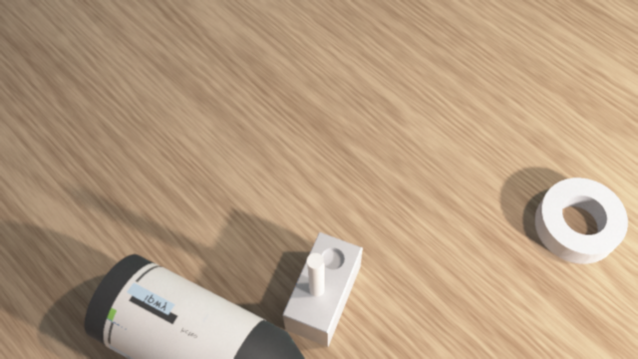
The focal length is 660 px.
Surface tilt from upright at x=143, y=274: 58°
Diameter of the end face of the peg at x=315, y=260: 0.4 inches
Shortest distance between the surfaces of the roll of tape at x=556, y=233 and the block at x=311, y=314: 5.3 inches
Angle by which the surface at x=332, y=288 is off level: 0°
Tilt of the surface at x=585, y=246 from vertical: 90°
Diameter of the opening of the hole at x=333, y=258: 0.6 inches
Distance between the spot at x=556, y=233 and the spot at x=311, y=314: 7.3 inches
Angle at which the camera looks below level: 62°
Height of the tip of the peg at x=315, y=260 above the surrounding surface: 2.1 inches
